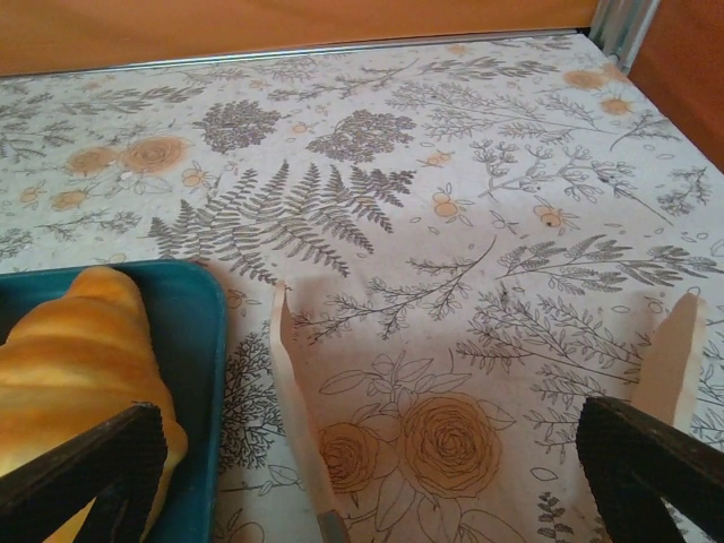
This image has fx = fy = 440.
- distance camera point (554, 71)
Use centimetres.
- 34.1 cm.
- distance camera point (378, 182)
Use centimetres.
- 26.3 cm.
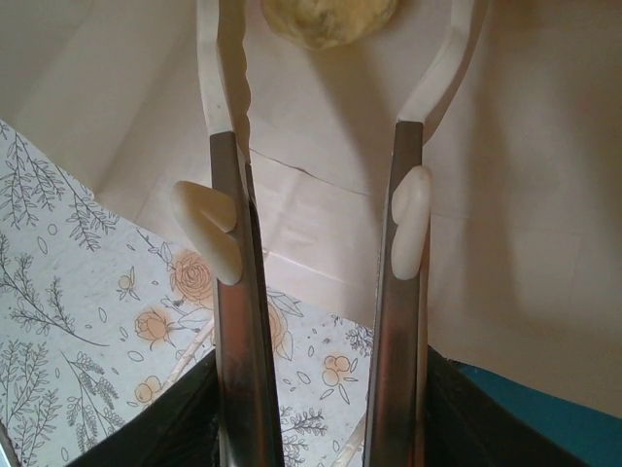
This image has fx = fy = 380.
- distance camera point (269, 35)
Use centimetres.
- 20.2 cm.
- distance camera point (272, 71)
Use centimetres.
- 20.4 cm.
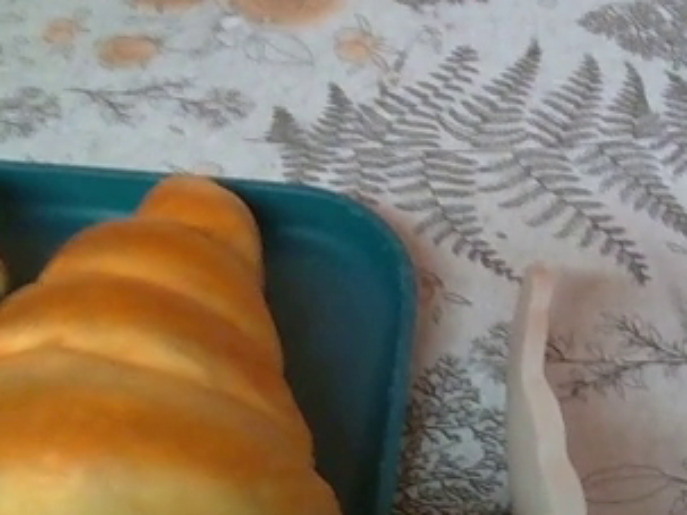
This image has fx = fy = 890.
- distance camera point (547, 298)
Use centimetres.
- 17.0 cm.
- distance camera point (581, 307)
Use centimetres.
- 21.0 cm.
